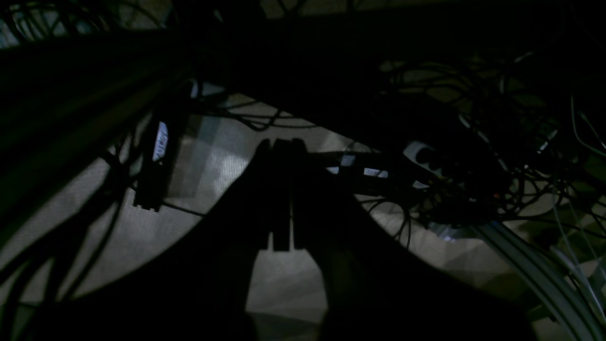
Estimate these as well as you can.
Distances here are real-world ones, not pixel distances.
The segment joining the spot at pixel [203, 142] and the spot at pixel [238, 97] has a length of 12.5 centimetres.
The distance separating the spot at pixel [171, 224] and the spot at pixel [59, 210] is roughly 21.2 centimetres.
Measured from the camera, the spot at pixel [171, 224] is 59.2 centimetres away.
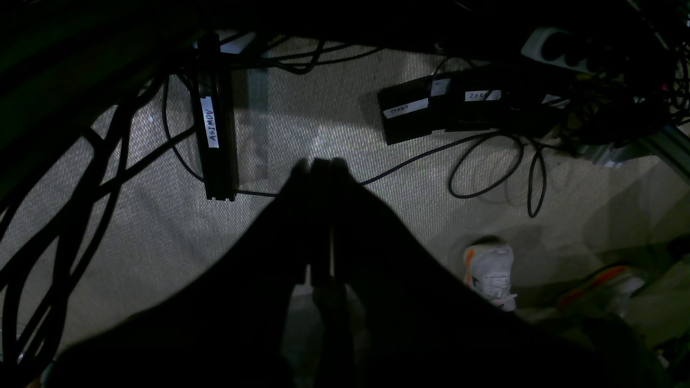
The segment joining the spot at pixel [146, 70] and the shoe located at [490, 272] has a length of 80.5 centimetres.
The distance separating the spot at pixel [542, 266] and the spot at pixel [525, 49] is roughly 69.7 centimetres.
Measured from the camera, the shoe located at [490, 272] is 75.4 centimetres away.
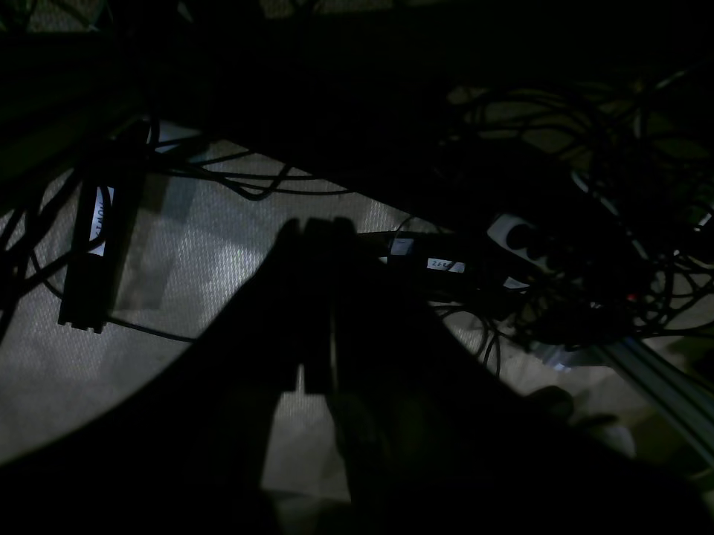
The segment joining the power strip located at [91, 260] and the spot at pixel [206, 202] has a length of 15.5 centimetres.
The distance separating the spot at pixel [184, 134] and the spot at pixel [256, 169] is roughly 10.3 centimetres.
Measured from the camera, the power strip located at [91, 260] is 46.9 centimetres away.
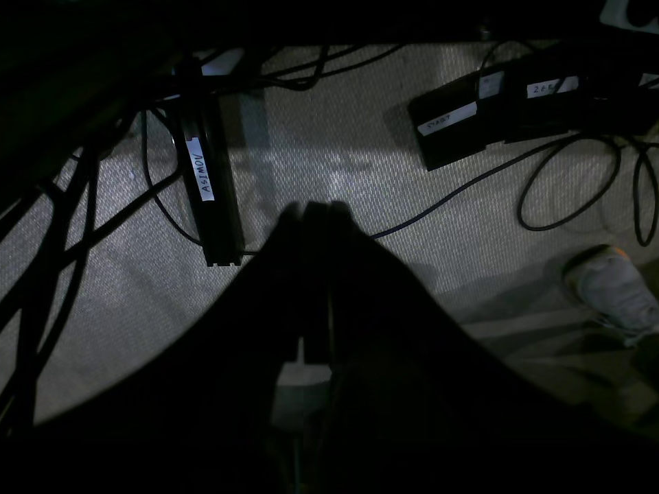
The segment joining the spot at pixel [317, 181] and the black labelled box located at [206, 186] has a length of 16.9 centimetres.
The distance separating the spot at pixel [495, 74] and the spot at pixel [282, 160] is roughly 32.3 centimetres.
Measured from the camera, the spot at pixel [495, 74] is 50.9 centimetres away.
